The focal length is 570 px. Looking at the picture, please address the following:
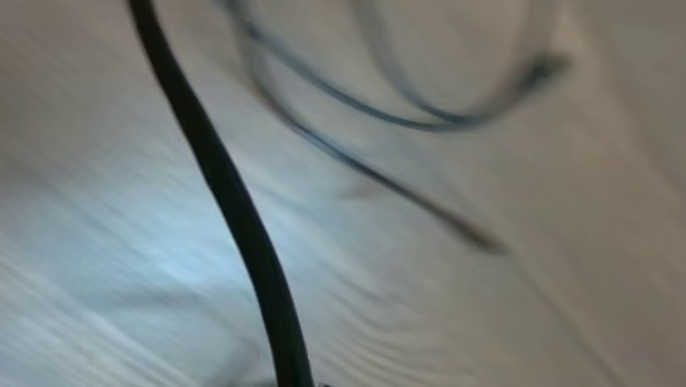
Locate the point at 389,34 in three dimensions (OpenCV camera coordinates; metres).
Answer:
(0.029, -0.100, 0.370)

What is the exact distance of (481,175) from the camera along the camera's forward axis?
1.363 ft

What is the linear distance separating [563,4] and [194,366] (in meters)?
0.36

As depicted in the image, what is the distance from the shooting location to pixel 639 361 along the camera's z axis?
1.722 ft

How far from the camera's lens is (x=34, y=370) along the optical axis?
0.29m

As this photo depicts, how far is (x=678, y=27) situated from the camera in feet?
1.34

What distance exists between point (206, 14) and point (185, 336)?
18.2 cm

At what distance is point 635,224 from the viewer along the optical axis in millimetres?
501

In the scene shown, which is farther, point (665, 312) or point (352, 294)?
point (665, 312)

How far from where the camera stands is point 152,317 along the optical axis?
0.31 meters

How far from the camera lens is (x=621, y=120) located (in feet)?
1.57

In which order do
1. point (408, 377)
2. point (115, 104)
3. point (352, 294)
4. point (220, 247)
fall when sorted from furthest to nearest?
point (408, 377)
point (352, 294)
point (220, 247)
point (115, 104)

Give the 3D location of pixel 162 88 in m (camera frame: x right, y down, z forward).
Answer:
(-0.097, -0.056, 0.305)

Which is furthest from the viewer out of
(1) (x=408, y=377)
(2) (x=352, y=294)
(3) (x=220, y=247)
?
(1) (x=408, y=377)

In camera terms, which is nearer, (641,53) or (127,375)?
(127,375)

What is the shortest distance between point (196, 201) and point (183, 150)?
0.03m

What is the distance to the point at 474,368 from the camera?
0.43 m

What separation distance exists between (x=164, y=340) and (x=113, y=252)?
0.06m

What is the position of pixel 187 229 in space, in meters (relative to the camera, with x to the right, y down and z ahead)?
(-0.088, 0.021, 0.319)

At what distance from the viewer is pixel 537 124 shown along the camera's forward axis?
0.44m

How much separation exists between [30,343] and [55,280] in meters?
0.04

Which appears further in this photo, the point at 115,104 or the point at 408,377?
the point at 408,377

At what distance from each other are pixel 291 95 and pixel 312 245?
3.64 inches
